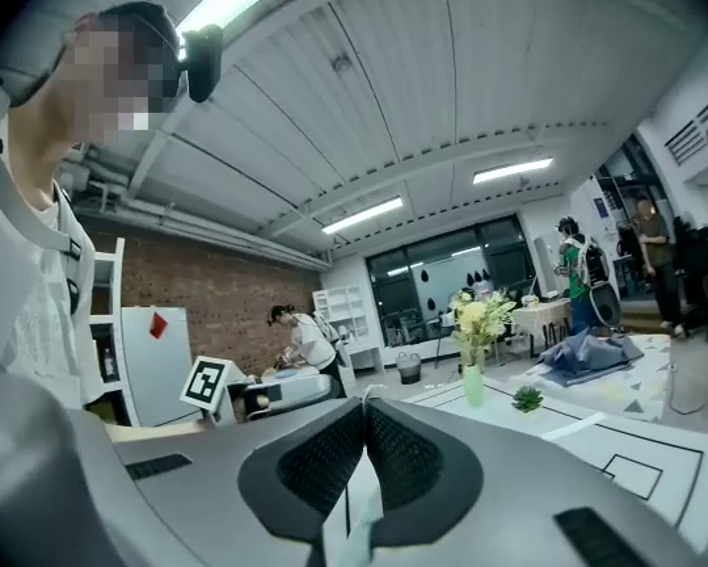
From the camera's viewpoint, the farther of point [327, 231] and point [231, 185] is point [327, 231].
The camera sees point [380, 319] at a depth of 4.31 meters.
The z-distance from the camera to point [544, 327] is 1.74 meters.
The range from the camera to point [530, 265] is 3.11 meters.
